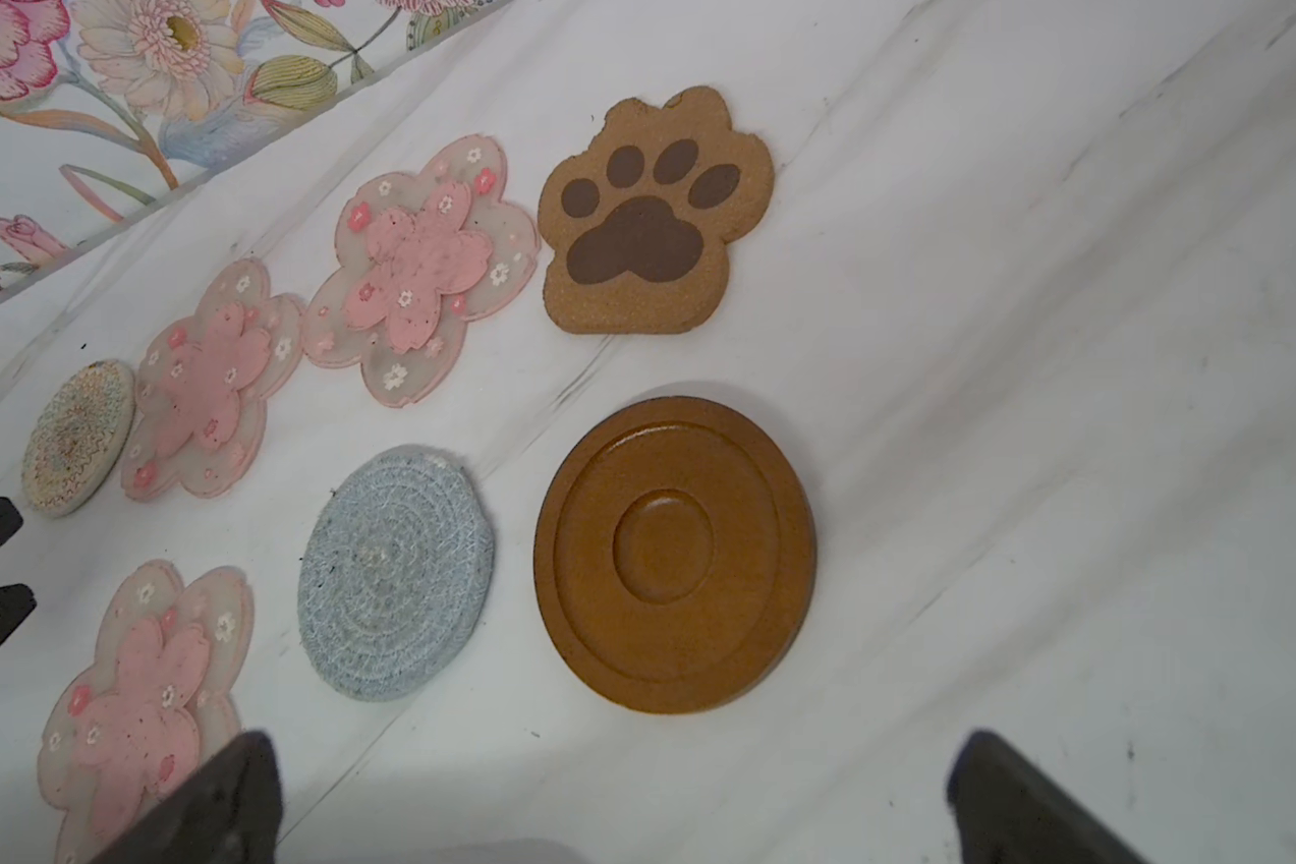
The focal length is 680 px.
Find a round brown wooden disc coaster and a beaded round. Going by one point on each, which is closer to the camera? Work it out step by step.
Round brown wooden disc coaster: pixel (677, 535), depth ~ 25.6 cm
Beaded round: pixel (87, 417), depth ~ 46.7 cm
Compare the depths: 25.6 < 46.7
Closer to the camera: round brown wooden disc coaster
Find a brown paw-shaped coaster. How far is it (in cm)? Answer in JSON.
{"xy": [643, 205], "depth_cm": 32.0}
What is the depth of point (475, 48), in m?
0.43
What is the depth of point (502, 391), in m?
0.33
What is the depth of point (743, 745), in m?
0.23
